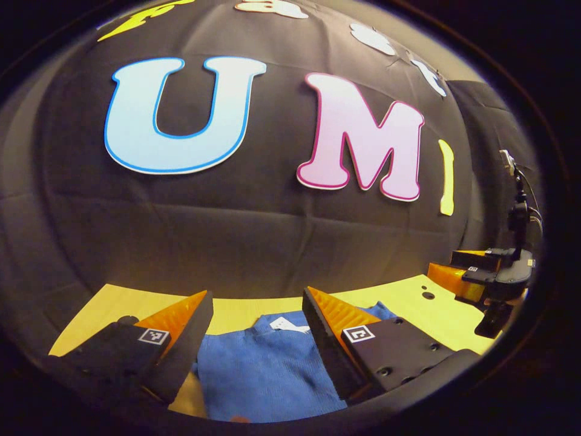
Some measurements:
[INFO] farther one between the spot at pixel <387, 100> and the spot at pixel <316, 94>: the spot at pixel <387, 100>
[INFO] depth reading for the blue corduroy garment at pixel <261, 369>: 21.7 centimetres
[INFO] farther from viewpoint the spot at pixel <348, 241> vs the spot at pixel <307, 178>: the spot at pixel <348, 241>
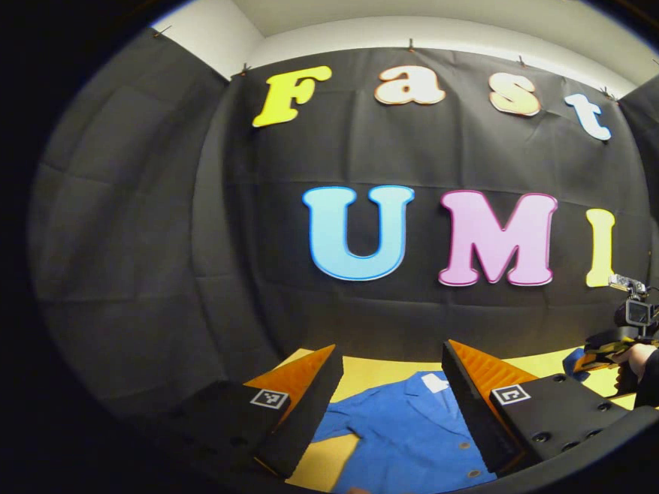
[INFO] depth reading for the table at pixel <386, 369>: 64.3 centimetres
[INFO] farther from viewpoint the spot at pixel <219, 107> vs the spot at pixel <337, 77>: the spot at pixel <219, 107>
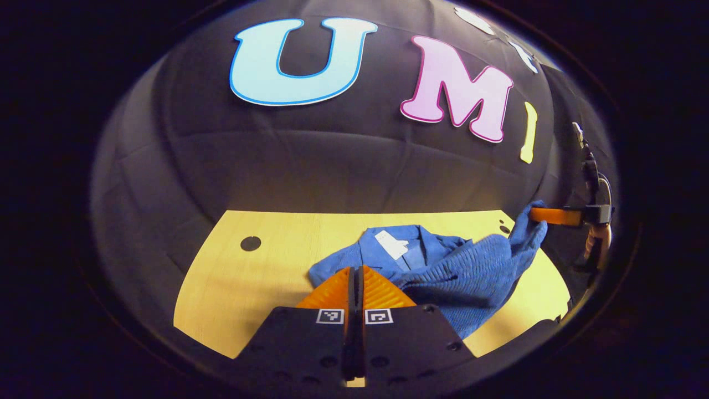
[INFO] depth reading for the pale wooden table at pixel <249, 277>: 29.9 centimetres
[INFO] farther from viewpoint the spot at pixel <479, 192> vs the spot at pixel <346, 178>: the spot at pixel <479, 192>
